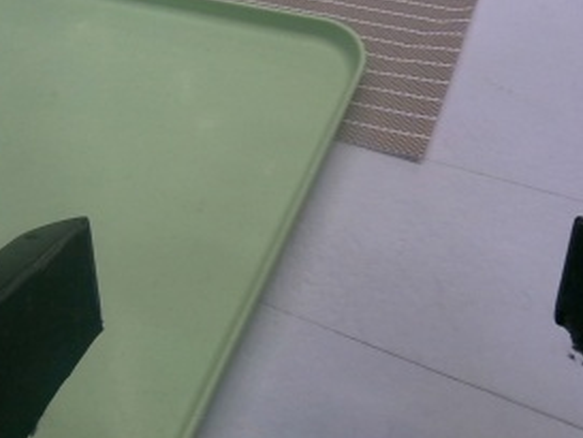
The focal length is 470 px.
Where along the depth axis is the tray seen at 48,129, counting from the camera (mm)? Answer: 249 millimetres or so.
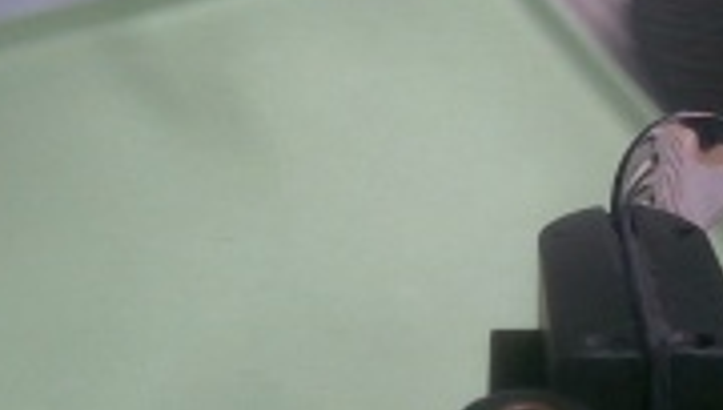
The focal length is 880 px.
Where along the depth axis is the light green tray seen at 90,275, counting from the camera (mm)? Answer: 288 millimetres or so.
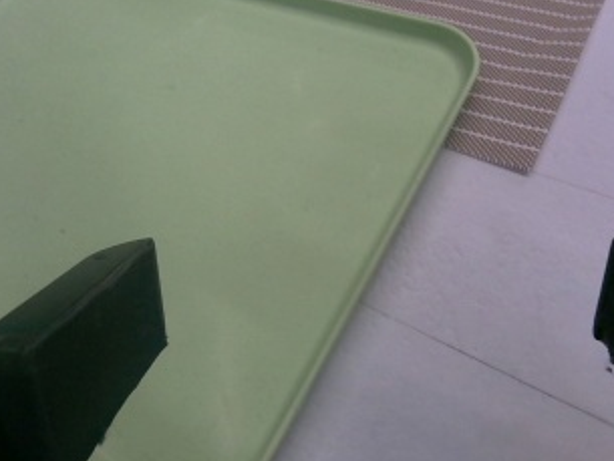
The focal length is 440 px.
Where along the depth axis is the spot at 313,389, counting from the camera (mm)? Answer: 172 millimetres or so.
